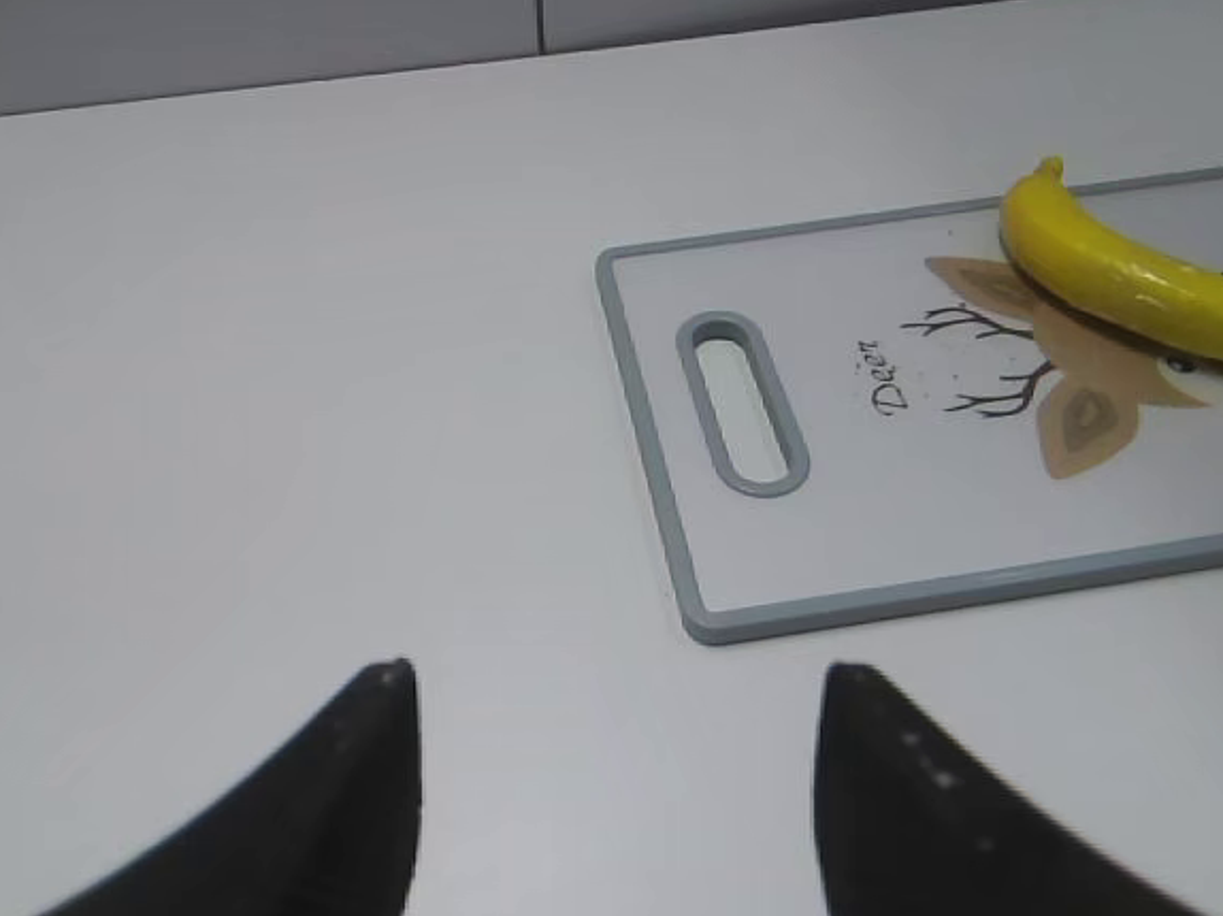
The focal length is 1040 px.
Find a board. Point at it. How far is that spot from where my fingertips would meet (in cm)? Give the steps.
Where the fingertips would meet: pixel (614, 767), depth ≈ 12.0 cm
Board: pixel (868, 518), depth ≈ 40.1 cm
Forward = object depth − fingertip depth = 40.1 − 12.0 = 28.1 cm
Right of the fingertips ≈ 10.4 cm
Down from the fingertips ≈ -1.2 cm
Straight-line distance = √(forward² + right² + down²) = √(28.1² + 10.4² + (-1.2)²) = 30.0 cm
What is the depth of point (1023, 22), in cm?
65.4
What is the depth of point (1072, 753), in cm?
34.4
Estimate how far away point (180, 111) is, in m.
0.613
